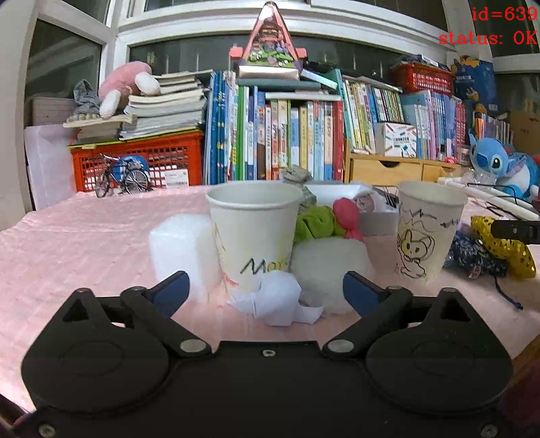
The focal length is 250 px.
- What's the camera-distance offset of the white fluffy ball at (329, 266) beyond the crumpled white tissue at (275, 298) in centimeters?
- 2.7 centimetres
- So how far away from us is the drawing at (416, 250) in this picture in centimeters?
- 20.5 centimetres
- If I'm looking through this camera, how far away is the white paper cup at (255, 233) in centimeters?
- 16.9 centimetres
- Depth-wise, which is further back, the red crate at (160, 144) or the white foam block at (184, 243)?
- the red crate
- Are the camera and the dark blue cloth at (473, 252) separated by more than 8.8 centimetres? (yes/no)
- yes
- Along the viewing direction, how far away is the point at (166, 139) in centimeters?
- 53.1 centimetres
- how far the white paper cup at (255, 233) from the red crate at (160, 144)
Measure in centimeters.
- 47.8 centimetres
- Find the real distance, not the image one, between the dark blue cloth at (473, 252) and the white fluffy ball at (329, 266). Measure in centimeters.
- 16.7 centimetres
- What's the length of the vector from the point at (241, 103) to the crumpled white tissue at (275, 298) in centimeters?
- 53.6 centimetres
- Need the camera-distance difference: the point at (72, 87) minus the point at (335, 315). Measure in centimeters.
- 31.5 centimetres
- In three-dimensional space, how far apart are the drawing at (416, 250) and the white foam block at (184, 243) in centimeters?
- 20.1 centimetres
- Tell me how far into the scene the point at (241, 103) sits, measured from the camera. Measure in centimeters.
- 57.9 centimetres
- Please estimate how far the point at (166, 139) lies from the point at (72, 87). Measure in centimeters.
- 38.7 centimetres
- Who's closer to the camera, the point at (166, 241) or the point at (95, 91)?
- the point at (166, 241)
